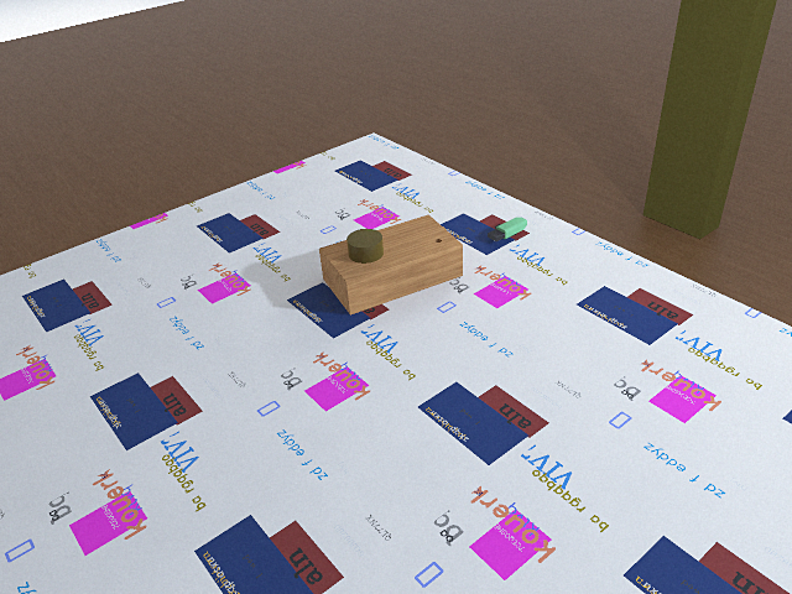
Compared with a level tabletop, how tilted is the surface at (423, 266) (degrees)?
Roughly 90°
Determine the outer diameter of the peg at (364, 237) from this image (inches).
Roughly 1.2in
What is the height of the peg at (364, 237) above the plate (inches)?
Roughly 0.6in
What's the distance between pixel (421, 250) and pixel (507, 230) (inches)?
Roughly 4.3in
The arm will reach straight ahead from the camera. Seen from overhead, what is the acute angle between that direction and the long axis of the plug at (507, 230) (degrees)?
Roughly 54°
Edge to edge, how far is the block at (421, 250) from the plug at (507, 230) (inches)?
Roughly 2.0in
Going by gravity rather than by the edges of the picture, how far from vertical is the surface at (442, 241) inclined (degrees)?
Roughly 89°
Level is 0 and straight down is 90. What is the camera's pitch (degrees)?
Roughly 37°
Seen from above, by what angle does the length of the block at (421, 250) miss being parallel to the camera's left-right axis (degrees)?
Roughly 27°
